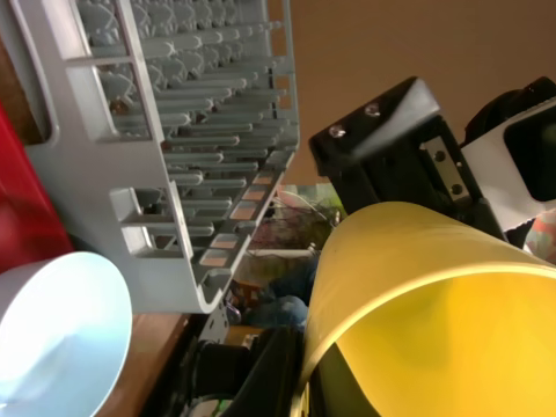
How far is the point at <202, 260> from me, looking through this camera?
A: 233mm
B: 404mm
B: 404mm
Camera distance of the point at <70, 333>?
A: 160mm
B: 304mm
B: 304mm
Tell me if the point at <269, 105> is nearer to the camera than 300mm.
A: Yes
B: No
B: No
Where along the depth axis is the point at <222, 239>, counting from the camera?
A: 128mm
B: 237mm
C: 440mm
C: 440mm
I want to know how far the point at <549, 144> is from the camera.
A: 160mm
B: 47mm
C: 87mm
A: 160mm
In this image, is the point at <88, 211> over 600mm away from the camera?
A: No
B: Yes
A: No
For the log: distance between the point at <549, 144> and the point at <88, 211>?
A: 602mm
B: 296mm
B: 296mm
